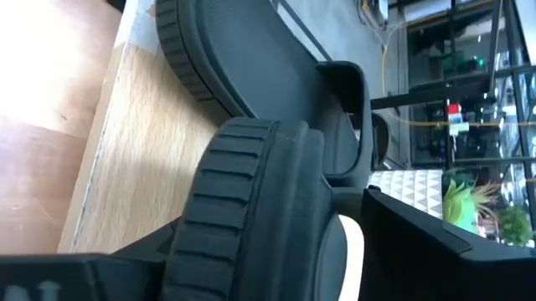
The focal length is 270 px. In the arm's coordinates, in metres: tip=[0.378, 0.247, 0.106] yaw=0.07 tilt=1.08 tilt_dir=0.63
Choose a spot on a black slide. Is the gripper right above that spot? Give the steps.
Black slide: pixel (248, 70)
Where the gripper would land: (145, 197)
Error right in the image: about -0.002 m
Error up in the image: about 0.060 m
Image right, in the arm's axes = (cos(yaw), sin(yaw)) = (cos(0.07), sin(0.07)) = (0.998, 0.070)
Image up, in the arm's axes = (-sin(yaw), cos(yaw)) = (-0.070, 0.998)
Move = error right * image right + error up * image up = -0.002 * (0.998, 0.070) + 0.060 * (-0.070, 0.998) = (-0.006, 0.060) m
New position = tip + move = (0.378, 0.247) + (-0.006, 0.060) = (0.372, 0.307) m
Distance to move = sqrt((-0.006)^2 + 0.060^2) = 0.060 m
Lined up (within 0.02 m)? 0.060 >= 0.02, so no
